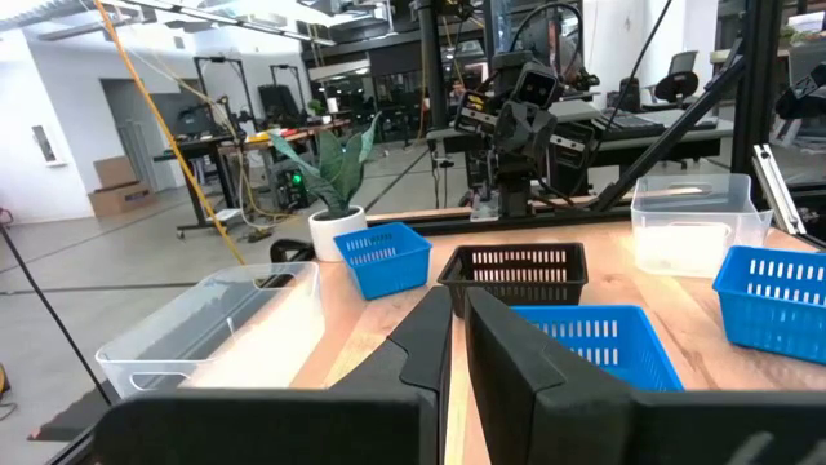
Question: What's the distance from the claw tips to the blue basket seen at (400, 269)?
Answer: 17.3 inches

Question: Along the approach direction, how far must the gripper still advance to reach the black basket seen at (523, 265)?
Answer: 15.1 inches

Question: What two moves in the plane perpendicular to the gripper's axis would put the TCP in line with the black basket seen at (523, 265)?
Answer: Right by 4.8 inches, down by 6.2 inches

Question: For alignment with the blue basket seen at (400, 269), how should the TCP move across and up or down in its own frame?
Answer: Left by 1.3 inches, down by 6.7 inches

